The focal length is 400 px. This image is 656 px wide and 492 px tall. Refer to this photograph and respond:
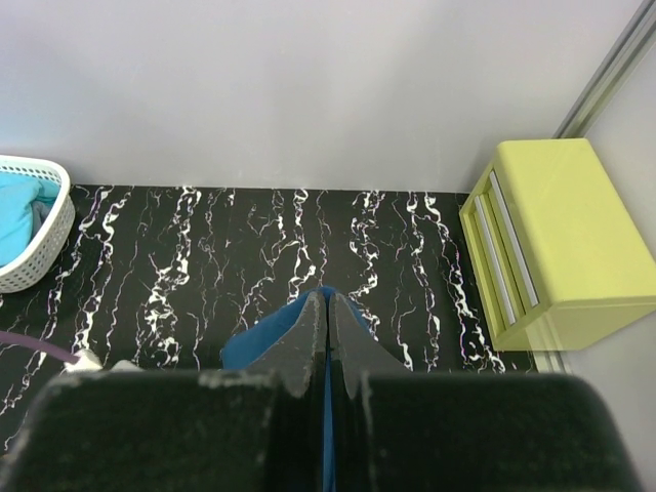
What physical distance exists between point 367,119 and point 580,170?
0.331 m

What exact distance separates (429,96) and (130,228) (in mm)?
562

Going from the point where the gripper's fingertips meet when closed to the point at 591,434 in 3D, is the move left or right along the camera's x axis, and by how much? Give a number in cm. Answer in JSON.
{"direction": "right", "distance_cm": 2.2}

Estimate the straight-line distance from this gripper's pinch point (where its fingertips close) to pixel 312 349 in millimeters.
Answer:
58

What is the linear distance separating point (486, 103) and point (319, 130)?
0.889 feet

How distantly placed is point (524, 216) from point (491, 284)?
0.152m

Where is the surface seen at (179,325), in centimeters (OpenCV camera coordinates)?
(-23.9, 11.8, 62.9)

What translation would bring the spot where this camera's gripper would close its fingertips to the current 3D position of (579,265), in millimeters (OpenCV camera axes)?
(314, 0, 352)

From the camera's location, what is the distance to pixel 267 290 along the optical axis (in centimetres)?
67.0

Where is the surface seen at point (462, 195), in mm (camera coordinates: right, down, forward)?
(265, -112, 812)

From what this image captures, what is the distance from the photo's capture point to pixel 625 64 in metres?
0.550

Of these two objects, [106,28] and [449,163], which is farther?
[449,163]

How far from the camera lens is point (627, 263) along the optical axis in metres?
0.502

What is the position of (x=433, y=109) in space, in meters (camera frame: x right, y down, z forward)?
(0.161, -0.226, 0.639)

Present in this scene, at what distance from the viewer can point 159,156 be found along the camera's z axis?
71.3 centimetres

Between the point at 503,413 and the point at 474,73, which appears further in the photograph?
the point at 474,73

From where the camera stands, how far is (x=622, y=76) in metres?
0.562

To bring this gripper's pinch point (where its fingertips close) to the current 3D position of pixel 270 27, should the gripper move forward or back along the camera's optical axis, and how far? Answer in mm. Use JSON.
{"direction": "forward", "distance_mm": 374}

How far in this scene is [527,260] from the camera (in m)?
0.551

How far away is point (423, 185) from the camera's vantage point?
31.28 inches

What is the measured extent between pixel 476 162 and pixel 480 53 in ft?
0.733

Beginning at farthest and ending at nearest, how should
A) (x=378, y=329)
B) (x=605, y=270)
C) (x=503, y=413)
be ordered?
(x=378, y=329)
(x=605, y=270)
(x=503, y=413)

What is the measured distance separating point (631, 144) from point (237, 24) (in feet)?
1.839

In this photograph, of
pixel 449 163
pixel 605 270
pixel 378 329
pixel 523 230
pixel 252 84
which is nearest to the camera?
pixel 605 270

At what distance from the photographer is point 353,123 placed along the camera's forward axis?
2.171ft

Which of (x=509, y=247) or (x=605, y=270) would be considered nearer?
(x=605, y=270)

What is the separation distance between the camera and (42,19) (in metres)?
0.507
